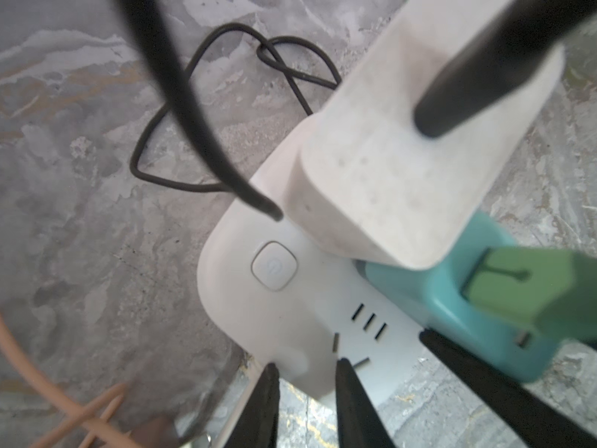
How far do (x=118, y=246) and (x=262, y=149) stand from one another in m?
0.077

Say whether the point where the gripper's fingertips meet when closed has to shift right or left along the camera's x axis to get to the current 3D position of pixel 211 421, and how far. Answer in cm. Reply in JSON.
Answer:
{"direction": "left", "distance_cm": 4.4}

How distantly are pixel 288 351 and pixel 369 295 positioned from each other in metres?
0.038

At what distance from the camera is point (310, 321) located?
0.320ft

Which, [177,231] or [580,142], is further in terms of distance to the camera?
[580,142]

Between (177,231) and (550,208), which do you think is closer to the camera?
(177,231)

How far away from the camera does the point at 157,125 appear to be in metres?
0.120

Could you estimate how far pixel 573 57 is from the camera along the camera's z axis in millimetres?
159

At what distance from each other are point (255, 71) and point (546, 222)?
0.193 meters

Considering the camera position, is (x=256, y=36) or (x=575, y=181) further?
(x=575, y=181)

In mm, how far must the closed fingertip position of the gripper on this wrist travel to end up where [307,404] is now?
47

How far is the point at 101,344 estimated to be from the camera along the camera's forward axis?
0.374 feet

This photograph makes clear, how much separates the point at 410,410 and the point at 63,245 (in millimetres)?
187

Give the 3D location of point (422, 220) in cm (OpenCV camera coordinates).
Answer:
(2.2, -0.1, 4.4)

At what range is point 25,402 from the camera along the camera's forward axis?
4.29 inches

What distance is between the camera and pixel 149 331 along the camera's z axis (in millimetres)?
117

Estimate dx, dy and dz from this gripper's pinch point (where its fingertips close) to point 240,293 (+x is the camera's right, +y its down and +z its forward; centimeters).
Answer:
(-2.5, -2.8, 0.2)

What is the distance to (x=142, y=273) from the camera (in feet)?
0.384

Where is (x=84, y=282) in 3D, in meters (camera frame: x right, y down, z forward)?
(-0.093, 0.024, 0.114)

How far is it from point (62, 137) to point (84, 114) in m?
0.013

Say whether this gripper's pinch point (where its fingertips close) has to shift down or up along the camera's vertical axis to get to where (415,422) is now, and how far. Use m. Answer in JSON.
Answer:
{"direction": "down", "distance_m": 0.050}

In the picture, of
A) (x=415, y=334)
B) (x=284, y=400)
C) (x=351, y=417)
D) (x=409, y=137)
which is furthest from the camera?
(x=284, y=400)

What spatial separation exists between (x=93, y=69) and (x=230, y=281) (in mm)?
109

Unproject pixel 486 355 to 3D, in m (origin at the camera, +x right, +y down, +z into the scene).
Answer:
(0.045, 0.029, 0.058)

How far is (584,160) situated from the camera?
6.23 inches

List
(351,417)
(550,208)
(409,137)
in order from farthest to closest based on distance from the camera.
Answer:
(550,208) > (351,417) > (409,137)

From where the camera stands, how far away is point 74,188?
0.374 ft
